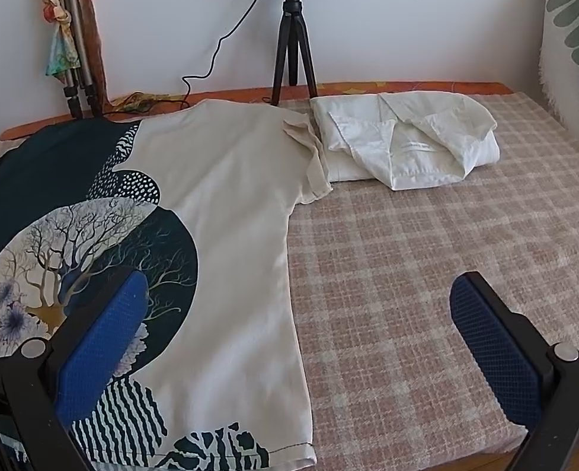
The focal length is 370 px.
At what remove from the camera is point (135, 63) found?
23.55 inches

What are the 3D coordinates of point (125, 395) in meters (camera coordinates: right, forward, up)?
(-0.126, 0.251, -0.130)

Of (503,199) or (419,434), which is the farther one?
(503,199)

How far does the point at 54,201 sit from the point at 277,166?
31.0cm

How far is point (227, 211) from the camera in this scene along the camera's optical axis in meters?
0.40

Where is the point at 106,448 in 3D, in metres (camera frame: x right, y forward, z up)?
(-0.134, 0.219, -0.166)

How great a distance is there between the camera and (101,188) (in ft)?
1.45

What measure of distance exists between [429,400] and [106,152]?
20.54 inches

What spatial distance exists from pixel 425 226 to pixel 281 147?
0.23m

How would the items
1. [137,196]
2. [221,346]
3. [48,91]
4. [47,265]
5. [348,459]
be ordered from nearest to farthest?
1. [348,459]
2. [221,346]
3. [47,265]
4. [137,196]
5. [48,91]

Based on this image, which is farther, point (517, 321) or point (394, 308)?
point (394, 308)

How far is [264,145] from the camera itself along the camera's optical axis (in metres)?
0.49

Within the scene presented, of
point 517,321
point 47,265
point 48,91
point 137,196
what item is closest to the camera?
point 517,321

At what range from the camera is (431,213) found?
1.270 ft

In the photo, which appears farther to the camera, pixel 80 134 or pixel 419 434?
pixel 80 134

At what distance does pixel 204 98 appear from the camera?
2.099ft

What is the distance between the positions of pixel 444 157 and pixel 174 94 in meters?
0.51

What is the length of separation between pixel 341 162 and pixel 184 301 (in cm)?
24.2

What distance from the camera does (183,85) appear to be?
64.5 cm

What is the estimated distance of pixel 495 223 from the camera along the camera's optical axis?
36.6 cm

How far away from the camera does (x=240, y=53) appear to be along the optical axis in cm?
61.2

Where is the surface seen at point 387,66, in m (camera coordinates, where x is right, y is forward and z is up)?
(0.195, 0.652, 0.327)

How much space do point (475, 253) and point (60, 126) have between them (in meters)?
0.68
